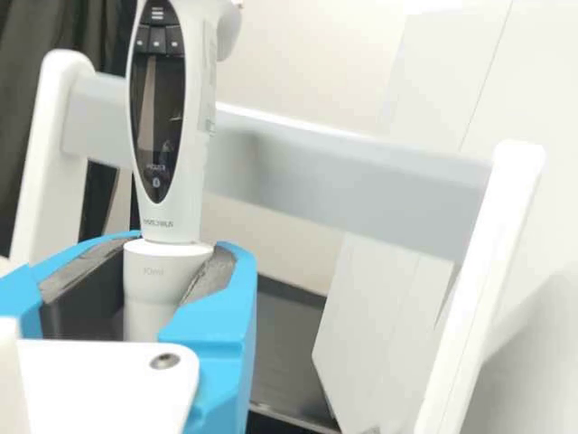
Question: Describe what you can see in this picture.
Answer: A white electronic pipette with a dark oval display panel stands upright in a blue and black holder, with a white frame and a grey crossbar behind it.

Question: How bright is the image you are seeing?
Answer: Bright, with washed-out white areas

Question: Now find how far the spot at column 151, row 311 is from the spot at column 429, row 231. In inches, please. Reply in plain English.
Answer: Estimated: 5.3 inches.

